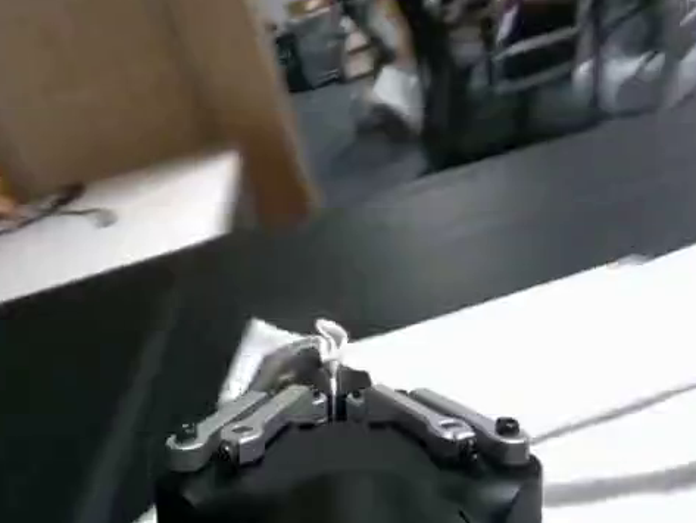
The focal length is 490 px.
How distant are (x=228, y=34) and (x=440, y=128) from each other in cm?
91.3

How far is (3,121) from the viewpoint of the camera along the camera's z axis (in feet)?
3.825

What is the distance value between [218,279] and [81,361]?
0.158 meters

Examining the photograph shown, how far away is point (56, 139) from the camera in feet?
4.009

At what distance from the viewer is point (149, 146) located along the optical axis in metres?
1.312

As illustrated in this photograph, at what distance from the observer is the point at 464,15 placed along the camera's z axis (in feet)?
7.668

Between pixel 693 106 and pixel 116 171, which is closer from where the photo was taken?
pixel 693 106

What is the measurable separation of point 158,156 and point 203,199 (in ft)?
2.014

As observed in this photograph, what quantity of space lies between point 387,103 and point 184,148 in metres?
2.370

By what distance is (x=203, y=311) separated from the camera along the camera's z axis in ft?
1.552

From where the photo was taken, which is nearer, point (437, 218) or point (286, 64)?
point (437, 218)

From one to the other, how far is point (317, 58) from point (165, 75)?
5.281m

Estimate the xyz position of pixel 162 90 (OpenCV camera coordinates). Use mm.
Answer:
(-503, -462, 1274)

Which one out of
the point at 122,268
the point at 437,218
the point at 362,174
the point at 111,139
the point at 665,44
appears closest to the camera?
the point at 437,218

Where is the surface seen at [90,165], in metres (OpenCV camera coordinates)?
(-0.708, -0.263, 1.275)

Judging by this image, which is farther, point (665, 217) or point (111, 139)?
point (111, 139)

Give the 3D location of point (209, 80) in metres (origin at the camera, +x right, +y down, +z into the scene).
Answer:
(-0.353, -0.460, 1.205)

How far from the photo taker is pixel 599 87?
8.189ft

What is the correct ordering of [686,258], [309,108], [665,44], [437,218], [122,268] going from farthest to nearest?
[309,108], [665,44], [122,268], [437,218], [686,258]

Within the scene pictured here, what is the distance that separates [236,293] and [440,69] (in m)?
1.348

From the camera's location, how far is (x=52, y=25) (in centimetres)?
111.8

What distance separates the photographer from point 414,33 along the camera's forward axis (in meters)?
1.598

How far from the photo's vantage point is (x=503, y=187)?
0.537 m
